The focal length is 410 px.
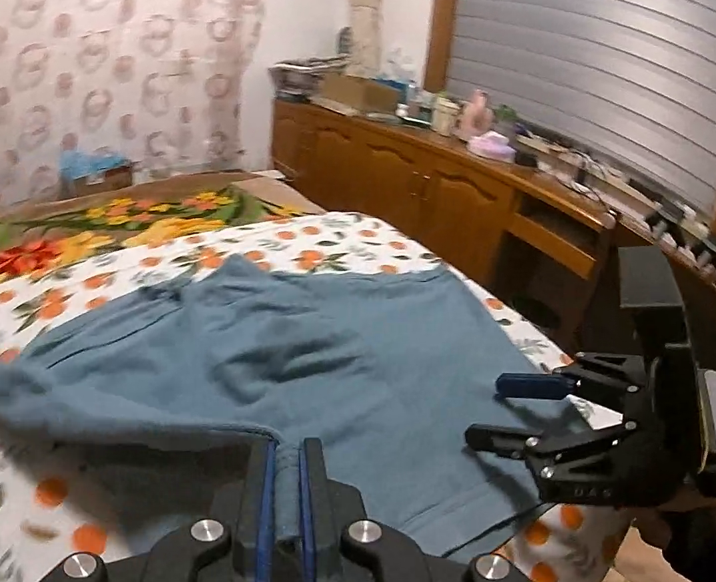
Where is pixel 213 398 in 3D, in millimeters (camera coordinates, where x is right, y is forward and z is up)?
(-78, 208, -57)

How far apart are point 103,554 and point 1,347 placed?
0.177m

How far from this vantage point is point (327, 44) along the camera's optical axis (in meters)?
1.849

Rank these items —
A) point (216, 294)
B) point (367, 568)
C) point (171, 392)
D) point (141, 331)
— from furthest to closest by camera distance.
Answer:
point (216, 294), point (141, 331), point (171, 392), point (367, 568)

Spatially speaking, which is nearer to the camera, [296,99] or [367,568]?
[367,568]

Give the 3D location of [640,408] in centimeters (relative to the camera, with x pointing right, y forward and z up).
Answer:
(15.6, 17.9, -5.4)

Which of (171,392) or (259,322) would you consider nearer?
(171,392)

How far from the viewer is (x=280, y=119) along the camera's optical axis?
1851 mm

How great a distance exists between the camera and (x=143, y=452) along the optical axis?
0.165 meters

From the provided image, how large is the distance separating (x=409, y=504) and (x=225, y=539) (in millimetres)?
135

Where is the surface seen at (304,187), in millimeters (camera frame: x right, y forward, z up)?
(-231, 1846, 479)

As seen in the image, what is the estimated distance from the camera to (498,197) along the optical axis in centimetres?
116.2

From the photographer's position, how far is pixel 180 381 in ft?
0.693

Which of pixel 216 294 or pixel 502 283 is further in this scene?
pixel 502 283

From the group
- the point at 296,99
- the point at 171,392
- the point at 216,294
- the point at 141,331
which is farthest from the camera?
the point at 296,99

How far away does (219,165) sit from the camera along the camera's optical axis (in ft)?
5.901

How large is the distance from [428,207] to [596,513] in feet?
4.076

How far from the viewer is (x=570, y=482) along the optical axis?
0.154 meters

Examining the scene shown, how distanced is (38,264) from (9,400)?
75.4cm

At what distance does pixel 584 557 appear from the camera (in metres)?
0.166

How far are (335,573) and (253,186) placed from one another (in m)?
1.290

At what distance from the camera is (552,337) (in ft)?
4.023

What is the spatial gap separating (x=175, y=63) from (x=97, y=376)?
173.1 cm
